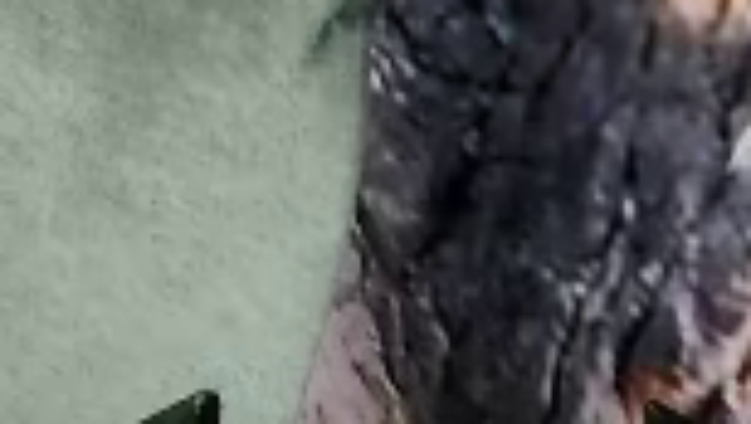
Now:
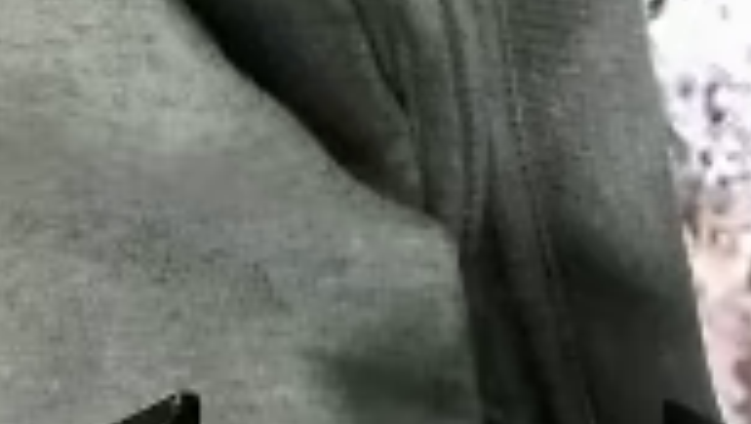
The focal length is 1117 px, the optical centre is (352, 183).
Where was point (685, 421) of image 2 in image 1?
on the gripper
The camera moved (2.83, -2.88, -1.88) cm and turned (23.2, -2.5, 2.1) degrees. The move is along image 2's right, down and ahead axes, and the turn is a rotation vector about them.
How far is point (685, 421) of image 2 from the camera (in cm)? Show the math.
In image 1: it moves with the camera, so can't triangulate
Estimated depth ≈ 18.0 cm
